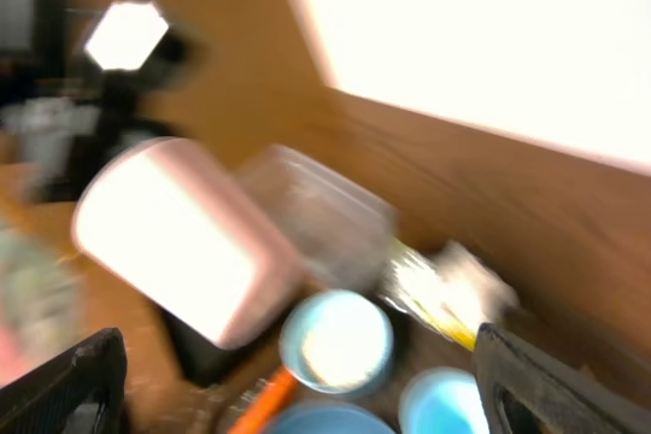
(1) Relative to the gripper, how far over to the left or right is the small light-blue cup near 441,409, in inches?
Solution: Right by 4.8in
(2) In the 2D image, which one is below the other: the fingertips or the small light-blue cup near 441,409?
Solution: The small light-blue cup near 441,409
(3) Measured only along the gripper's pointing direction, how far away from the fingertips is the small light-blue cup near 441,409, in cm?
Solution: About 16.7cm
